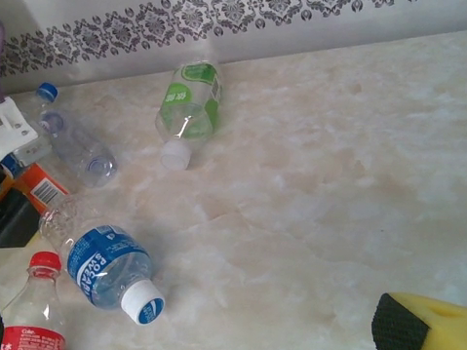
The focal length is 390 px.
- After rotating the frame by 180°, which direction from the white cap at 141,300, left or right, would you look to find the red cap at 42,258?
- Right.
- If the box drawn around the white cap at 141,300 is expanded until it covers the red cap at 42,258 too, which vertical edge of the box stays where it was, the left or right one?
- Right.
